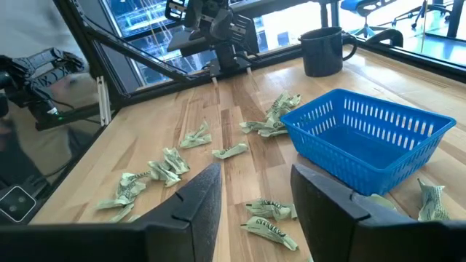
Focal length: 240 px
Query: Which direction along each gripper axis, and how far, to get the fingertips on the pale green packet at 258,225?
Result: Move 1.2 cm to the right, 12.7 cm down and 10.5 cm forward.
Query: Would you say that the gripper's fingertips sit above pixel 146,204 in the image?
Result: Yes.
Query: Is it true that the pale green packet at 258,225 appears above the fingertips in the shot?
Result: No.
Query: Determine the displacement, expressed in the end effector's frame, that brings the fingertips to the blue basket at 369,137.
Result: The fingertips will meet the blue basket at 369,137 after a gripper-frame move of 17.2 cm to the right, 6.6 cm down and 20.6 cm forward.
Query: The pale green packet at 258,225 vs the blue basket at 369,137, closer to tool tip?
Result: The pale green packet, it's closer.
